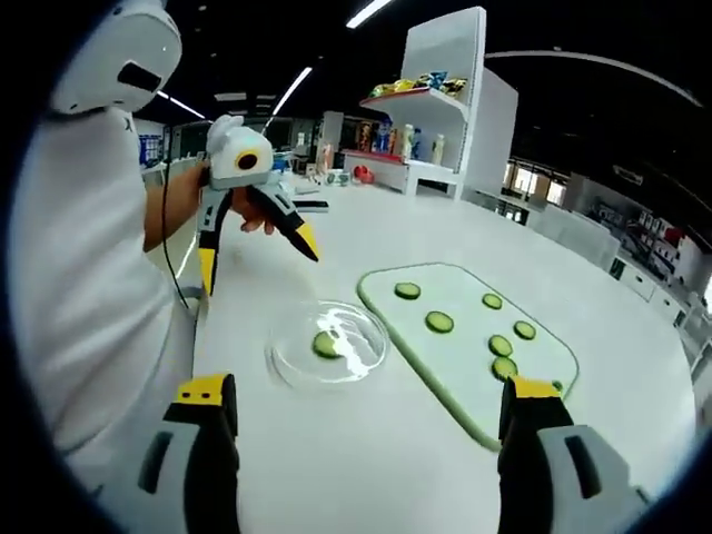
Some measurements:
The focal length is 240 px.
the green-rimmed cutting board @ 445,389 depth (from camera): 17.2 centimetres.
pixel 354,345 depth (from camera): 21.4 centimetres.
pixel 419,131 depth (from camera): 121.9 centimetres.
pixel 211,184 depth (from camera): 21.7 centimetres.
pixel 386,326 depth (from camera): 24.1 centimetres.
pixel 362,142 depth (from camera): 136.2 centimetres.
